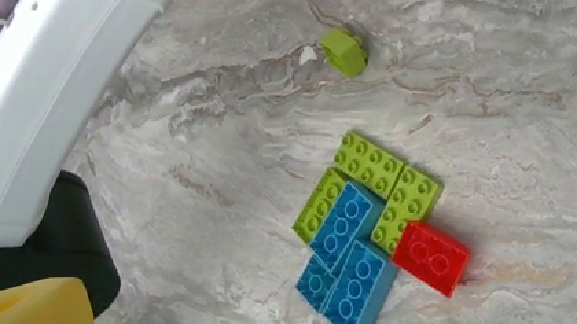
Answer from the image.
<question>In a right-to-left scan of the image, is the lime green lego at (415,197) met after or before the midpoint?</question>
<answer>before</answer>
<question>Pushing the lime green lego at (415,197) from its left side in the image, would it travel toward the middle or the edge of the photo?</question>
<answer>the edge</answer>
